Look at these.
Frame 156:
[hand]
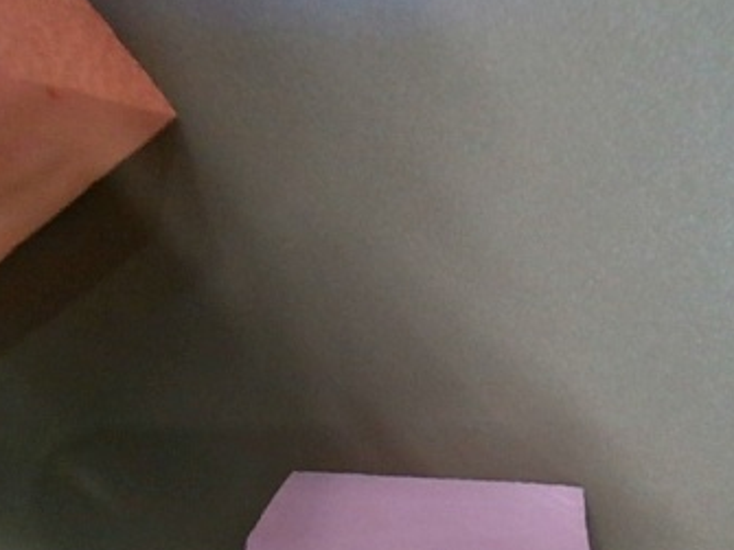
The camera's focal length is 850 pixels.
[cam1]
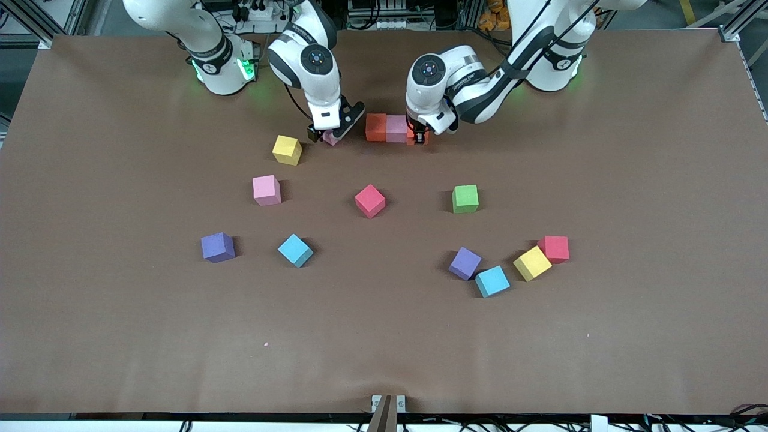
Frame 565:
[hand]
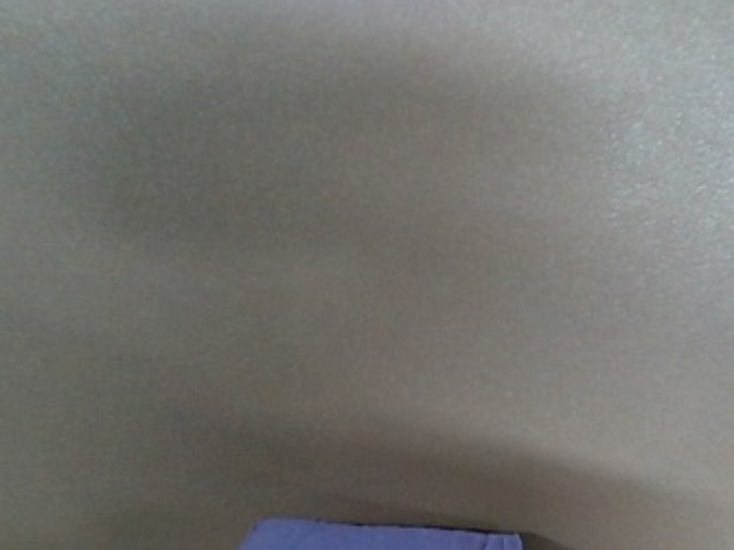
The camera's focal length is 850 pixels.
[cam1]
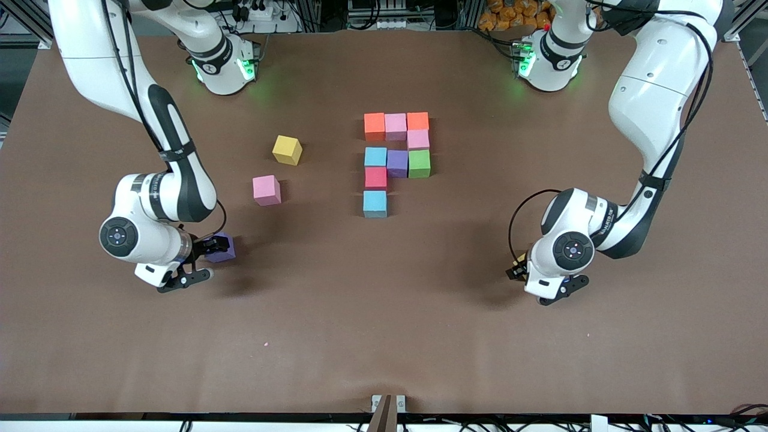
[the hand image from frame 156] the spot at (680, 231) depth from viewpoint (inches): 6.0
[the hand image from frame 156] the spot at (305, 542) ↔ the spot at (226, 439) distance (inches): 1.5
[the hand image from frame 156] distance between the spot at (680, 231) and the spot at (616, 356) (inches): 1.0
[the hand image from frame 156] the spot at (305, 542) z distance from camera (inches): 5.6
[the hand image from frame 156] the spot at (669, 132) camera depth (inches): 5.9
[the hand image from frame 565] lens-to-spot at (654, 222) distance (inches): 6.7
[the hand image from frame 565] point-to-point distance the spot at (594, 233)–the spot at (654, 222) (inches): 0.5
